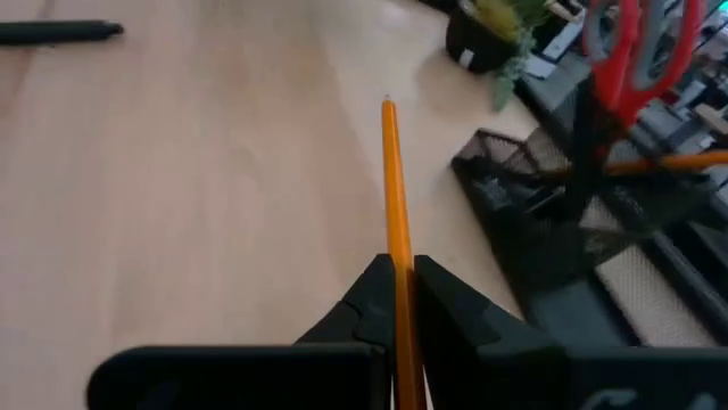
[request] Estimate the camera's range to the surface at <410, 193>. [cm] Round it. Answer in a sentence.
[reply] The camera is 26 cm from the surface at <410, 193>.
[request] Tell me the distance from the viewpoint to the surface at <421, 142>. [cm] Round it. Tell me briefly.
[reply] Close to 30 cm.
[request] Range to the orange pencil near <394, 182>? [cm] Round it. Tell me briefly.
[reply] 13 cm, roughly.
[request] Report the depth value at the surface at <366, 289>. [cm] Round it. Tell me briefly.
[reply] About 8 cm from the camera.
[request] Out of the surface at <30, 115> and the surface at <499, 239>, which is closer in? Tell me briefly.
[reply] Should be the surface at <30, 115>.
